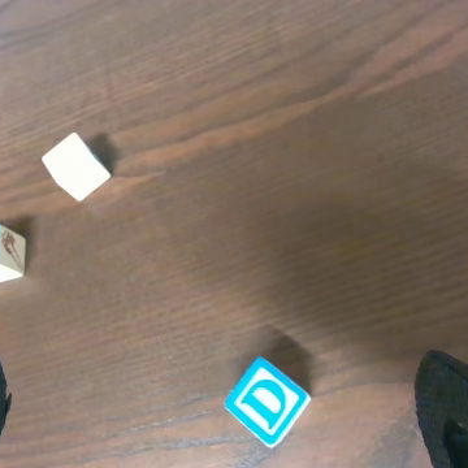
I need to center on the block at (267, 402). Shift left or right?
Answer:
right
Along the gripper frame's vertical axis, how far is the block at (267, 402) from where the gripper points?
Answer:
down by 8.4 centimetres
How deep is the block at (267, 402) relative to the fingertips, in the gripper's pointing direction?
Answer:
7.6 centimetres
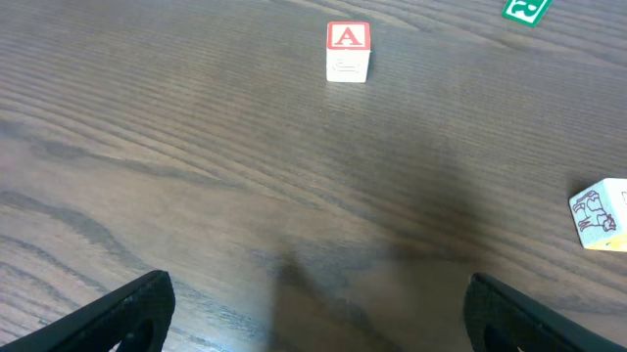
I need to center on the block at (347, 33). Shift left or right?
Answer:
right
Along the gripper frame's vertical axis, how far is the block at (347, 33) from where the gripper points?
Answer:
up by 6.4 centimetres
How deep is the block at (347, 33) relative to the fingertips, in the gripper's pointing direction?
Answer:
17.3 centimetres
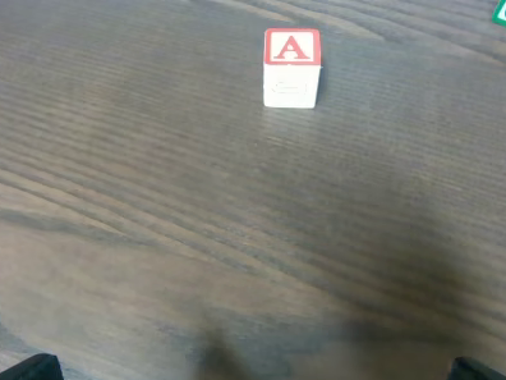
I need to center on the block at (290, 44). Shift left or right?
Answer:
right
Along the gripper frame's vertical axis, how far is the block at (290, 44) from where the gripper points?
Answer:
up by 6.4 centimetres
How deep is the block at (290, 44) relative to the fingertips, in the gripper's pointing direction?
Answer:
17.3 centimetres
